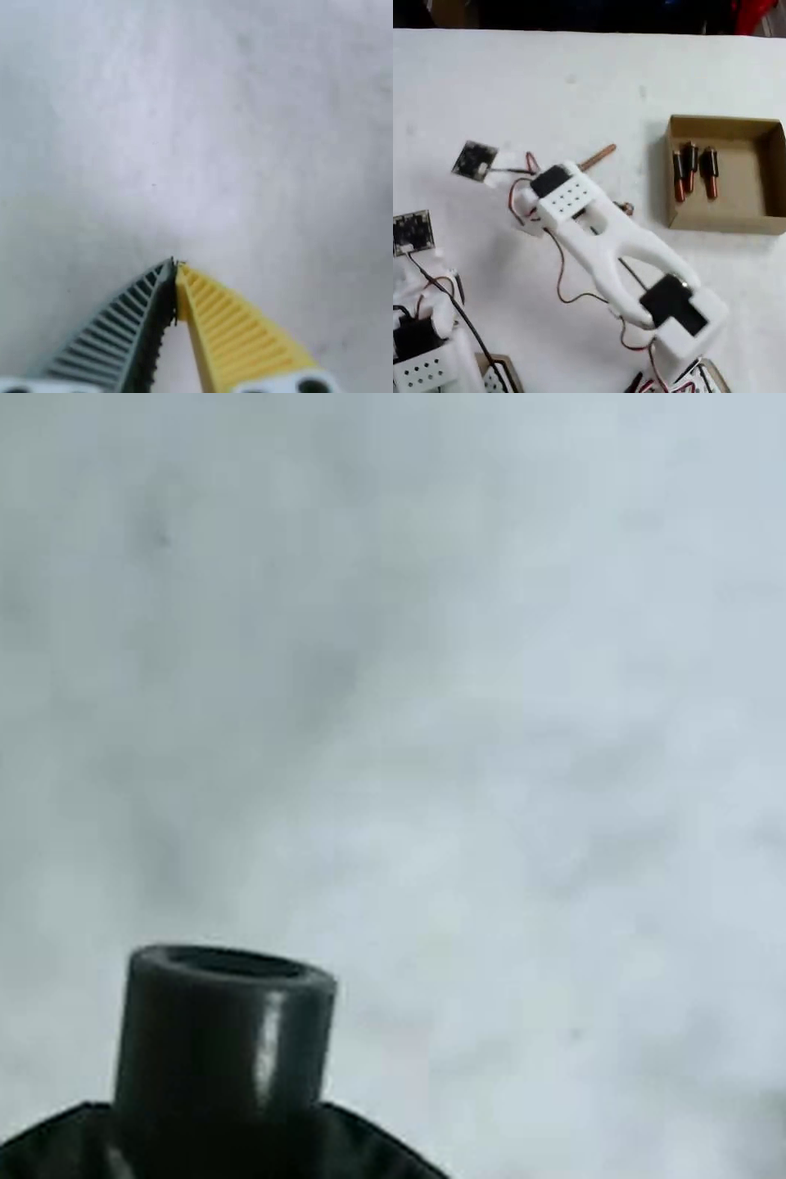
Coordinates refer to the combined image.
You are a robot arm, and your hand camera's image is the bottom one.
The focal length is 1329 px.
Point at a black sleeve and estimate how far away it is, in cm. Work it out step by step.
Pixel: (228, 1047)
Endpoints: (107, 1150), (313, 1175)
Size in pixels = sqrt((313 - 107)^2 + (1175 - 1150)^2) = 208 px
Actual size ≈ 1.9 cm
Depth = focal length * actual size / size in pixels = 1329 * 1.9 / 208 = 12.1 cm
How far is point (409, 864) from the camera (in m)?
0.159
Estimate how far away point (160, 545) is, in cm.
15.1
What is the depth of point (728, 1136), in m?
0.169
